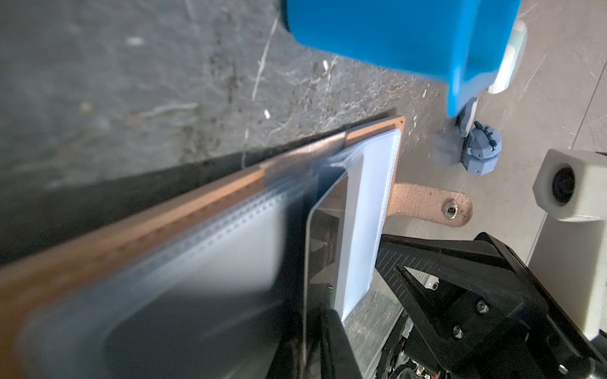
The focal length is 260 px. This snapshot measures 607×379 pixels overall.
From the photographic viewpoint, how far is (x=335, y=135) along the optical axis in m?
0.095

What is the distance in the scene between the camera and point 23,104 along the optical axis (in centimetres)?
3.4

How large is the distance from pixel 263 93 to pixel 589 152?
171 millimetres

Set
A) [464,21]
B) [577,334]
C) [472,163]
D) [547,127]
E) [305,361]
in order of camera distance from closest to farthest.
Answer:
1. [464,21]
2. [305,361]
3. [577,334]
4. [472,163]
5. [547,127]

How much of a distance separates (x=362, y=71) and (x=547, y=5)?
0.695m

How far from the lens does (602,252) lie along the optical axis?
12.1 centimetres

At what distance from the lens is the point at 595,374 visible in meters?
0.112

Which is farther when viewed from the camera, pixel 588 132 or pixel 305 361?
pixel 588 132

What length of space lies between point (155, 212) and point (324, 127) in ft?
0.190

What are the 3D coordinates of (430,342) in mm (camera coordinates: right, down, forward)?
(78, 88, 163)

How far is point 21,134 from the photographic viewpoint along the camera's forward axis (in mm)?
35

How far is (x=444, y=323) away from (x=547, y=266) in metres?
0.069

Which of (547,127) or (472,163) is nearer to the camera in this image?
(472,163)

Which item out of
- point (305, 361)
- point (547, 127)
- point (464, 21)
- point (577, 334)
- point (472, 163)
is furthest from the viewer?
point (547, 127)

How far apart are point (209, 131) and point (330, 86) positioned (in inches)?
1.79

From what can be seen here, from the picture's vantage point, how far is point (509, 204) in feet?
1.930

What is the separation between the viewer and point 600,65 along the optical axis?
1.555 feet

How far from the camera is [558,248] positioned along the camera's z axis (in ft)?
0.483

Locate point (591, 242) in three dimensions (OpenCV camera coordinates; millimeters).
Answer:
(142, 24, 125)

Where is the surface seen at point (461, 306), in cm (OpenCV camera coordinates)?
(9.7, 6.6, 16.0)

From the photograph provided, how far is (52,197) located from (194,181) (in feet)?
0.071

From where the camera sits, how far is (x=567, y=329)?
0.133 metres

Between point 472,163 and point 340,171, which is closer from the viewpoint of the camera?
point 340,171
